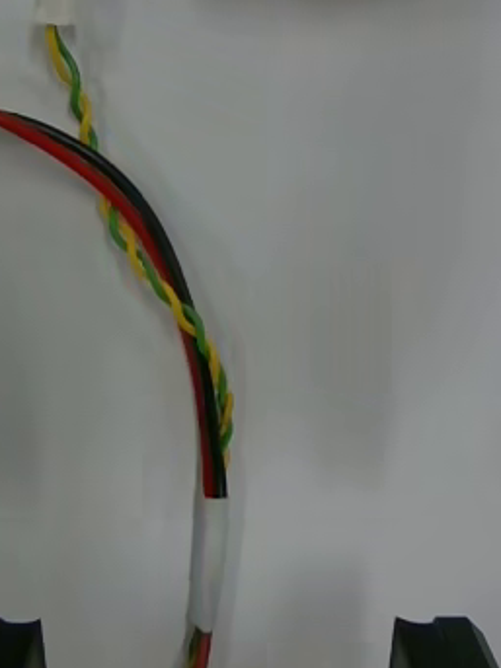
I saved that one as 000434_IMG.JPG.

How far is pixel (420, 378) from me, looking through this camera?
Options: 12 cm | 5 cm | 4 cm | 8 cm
12 cm

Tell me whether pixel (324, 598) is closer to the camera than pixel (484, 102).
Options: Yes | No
No

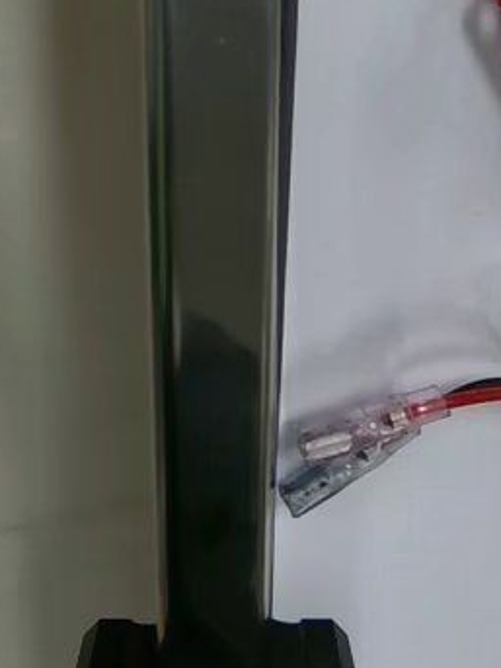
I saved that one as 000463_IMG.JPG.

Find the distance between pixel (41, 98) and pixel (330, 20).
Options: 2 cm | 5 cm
5 cm

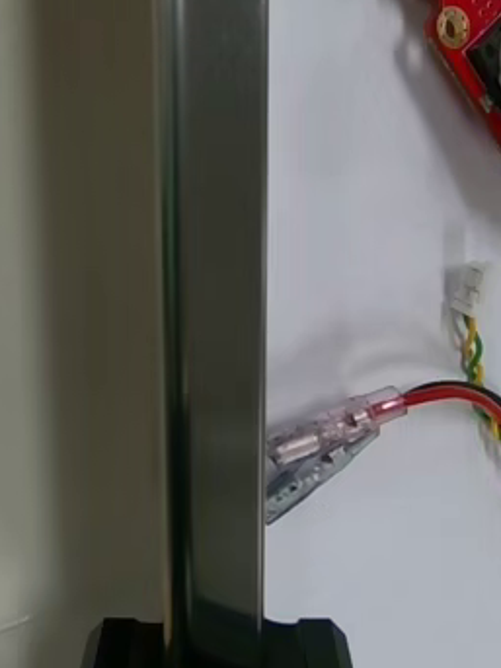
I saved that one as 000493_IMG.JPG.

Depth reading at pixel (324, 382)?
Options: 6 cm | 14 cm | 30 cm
14 cm

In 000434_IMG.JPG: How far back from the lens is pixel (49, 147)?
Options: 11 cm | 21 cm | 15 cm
11 cm

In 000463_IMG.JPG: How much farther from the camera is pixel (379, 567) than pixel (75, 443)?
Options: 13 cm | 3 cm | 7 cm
3 cm

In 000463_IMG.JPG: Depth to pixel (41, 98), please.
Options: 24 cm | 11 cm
11 cm

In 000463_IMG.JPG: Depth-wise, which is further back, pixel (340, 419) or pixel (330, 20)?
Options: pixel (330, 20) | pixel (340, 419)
pixel (340, 419)

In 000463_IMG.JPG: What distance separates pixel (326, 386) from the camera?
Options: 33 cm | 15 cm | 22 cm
15 cm

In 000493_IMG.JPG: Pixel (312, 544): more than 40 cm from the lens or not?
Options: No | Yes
No

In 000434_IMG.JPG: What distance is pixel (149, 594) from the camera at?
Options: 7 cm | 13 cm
13 cm

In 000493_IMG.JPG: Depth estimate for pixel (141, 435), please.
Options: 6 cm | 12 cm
12 cm

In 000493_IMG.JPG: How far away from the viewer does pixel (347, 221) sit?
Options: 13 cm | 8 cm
13 cm

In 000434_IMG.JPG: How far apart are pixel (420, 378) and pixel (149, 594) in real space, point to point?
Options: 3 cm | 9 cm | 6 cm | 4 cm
6 cm

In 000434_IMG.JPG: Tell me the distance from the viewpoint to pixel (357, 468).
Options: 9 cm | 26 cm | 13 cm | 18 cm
13 cm

